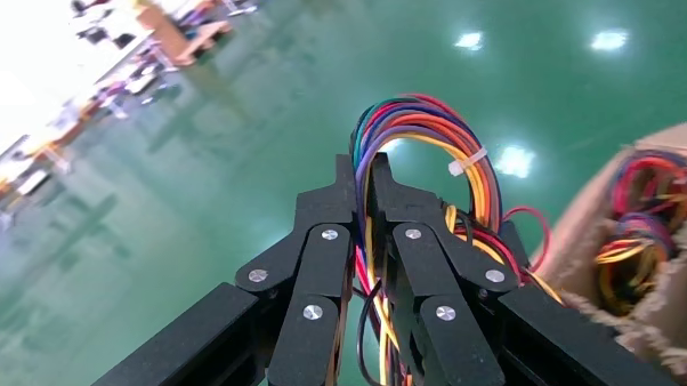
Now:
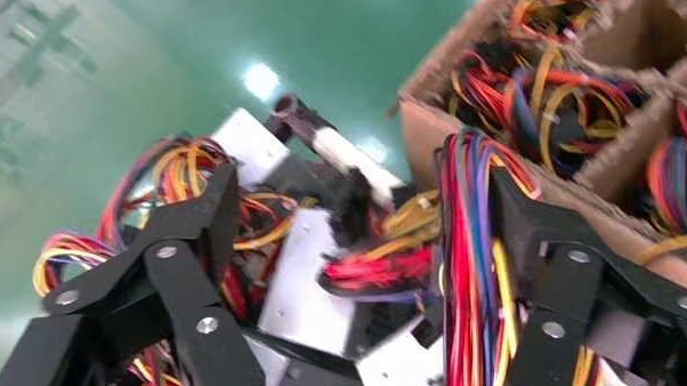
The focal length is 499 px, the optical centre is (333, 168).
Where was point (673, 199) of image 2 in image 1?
out of view
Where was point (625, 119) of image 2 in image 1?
out of view
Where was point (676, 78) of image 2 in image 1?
out of view
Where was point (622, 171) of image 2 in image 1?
out of view
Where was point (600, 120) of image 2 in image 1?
out of view
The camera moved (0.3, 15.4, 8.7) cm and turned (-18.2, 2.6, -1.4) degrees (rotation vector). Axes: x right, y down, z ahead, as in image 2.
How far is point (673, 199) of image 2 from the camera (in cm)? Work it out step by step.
Match in image 1: out of view, so can't triangulate
Depth ≈ 28.0 cm
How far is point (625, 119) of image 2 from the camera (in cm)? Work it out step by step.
Match in image 1: out of view, so can't triangulate
Depth ≈ 33.2 cm
